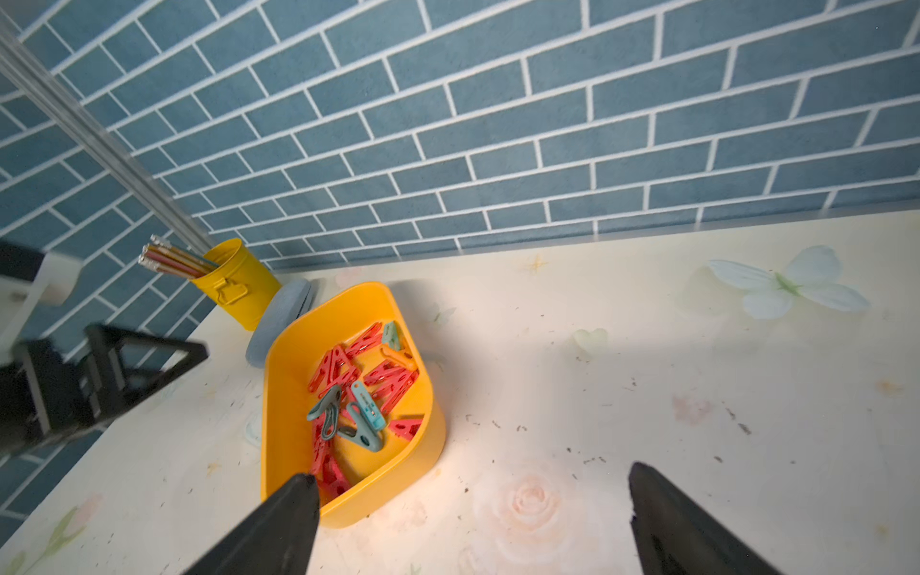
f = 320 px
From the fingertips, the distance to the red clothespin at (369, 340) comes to 36.2 cm.
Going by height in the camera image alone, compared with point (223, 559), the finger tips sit higher.
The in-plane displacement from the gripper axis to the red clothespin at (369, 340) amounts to 13.0 cm to the left and 15.3 cm down.
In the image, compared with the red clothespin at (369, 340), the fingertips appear lower.
